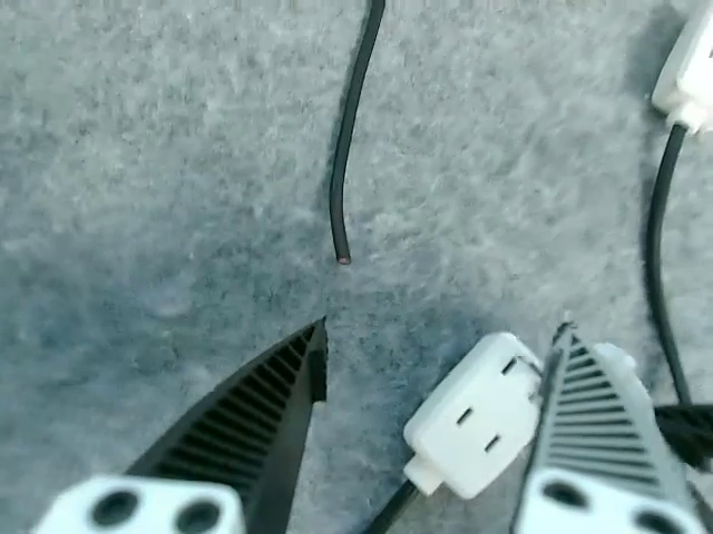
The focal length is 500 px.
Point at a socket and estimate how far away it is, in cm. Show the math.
Pixel: (474, 428)
Endpoints: (417, 487), (536, 356)
Span in pixels = √((536 − 417)² + (487 − 356)²) = 177 px
Actual span ≈ 6.1 cm
Distance from the camera = focal length × actual span ÷ span in pixels = 500 × 6.1 ÷ 177 = 17.2 cm
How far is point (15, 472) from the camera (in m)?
0.23
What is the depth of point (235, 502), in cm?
7.5
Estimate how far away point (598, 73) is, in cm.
22.2
